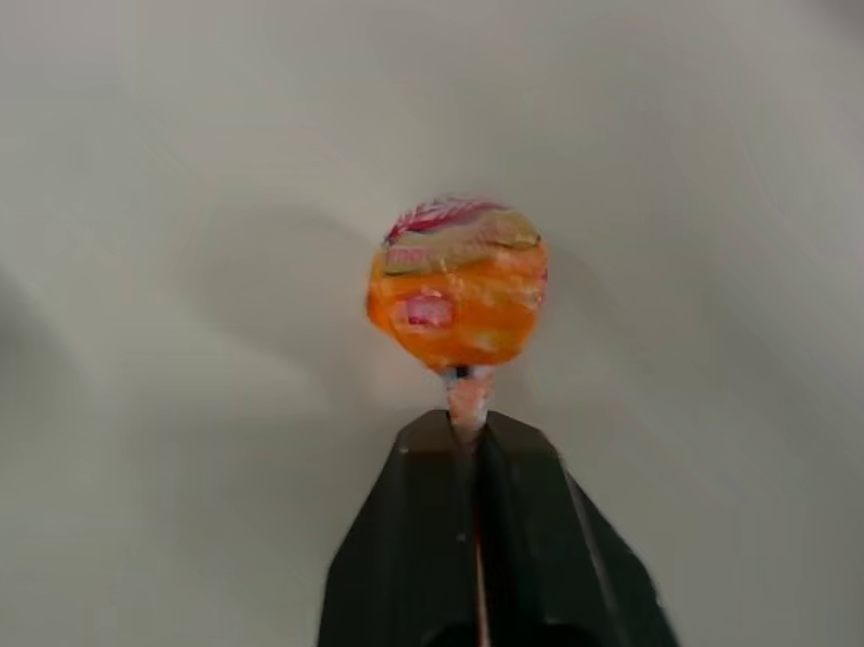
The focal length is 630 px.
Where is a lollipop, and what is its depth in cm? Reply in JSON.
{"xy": [458, 280], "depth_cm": 8.9}
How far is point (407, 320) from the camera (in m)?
0.092
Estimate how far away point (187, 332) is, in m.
0.100
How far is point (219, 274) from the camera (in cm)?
10.2
